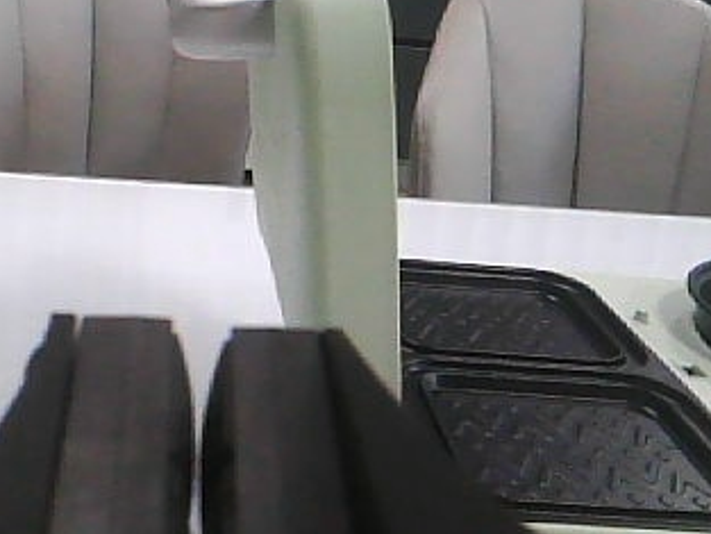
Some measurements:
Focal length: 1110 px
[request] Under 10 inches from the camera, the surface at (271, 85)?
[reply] no
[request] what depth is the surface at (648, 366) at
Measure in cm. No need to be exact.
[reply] roughly 55 centimeters
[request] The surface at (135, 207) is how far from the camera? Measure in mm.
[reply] roughly 848 millimeters
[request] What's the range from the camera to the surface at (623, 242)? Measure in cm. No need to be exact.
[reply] roughly 93 centimeters
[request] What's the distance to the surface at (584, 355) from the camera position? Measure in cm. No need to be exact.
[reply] roughly 57 centimeters
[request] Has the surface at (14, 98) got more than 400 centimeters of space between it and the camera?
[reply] no
